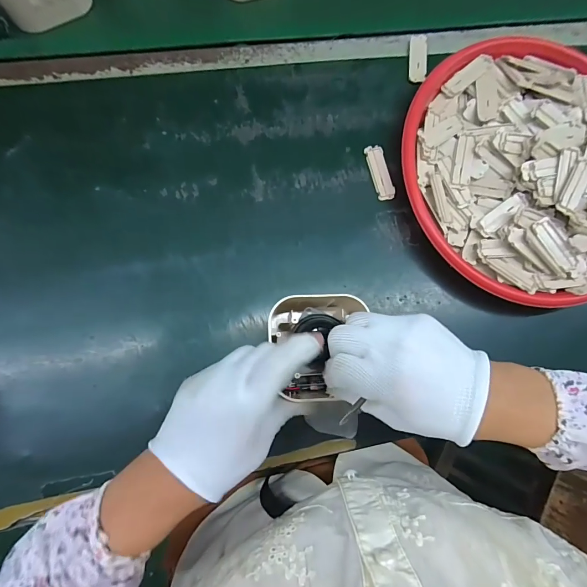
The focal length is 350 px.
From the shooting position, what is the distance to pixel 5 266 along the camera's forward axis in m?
0.320

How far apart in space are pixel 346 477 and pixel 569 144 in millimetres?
391

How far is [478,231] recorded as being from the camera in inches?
14.27

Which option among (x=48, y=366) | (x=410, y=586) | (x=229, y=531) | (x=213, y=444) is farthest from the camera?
(x=229, y=531)

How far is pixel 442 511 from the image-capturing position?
229 millimetres

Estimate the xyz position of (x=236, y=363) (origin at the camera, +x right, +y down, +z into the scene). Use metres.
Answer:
(-0.043, 0.053, 0.255)

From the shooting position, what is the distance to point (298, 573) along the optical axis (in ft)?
0.656

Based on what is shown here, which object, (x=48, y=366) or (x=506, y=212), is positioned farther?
(x=506, y=212)

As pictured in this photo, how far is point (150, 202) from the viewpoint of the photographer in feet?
1.154

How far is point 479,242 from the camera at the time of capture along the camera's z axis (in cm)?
35.7

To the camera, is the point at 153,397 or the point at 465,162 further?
the point at 465,162

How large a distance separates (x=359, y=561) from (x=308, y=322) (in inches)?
6.79

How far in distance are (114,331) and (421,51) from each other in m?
0.451

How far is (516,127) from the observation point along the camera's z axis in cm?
37.1

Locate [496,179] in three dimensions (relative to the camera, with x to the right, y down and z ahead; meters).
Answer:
(0.216, -0.120, 0.373)

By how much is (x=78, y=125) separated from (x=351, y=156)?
278 mm

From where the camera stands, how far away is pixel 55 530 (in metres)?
0.238

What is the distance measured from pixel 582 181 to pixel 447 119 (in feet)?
0.480

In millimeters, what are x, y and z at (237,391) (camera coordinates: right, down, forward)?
(-39, 69, 237)

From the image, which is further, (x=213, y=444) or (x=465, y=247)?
(x=465, y=247)

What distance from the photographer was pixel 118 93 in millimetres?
370

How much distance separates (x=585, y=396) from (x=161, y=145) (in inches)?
16.57

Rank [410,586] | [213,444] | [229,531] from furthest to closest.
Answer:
1. [229,531]
2. [213,444]
3. [410,586]
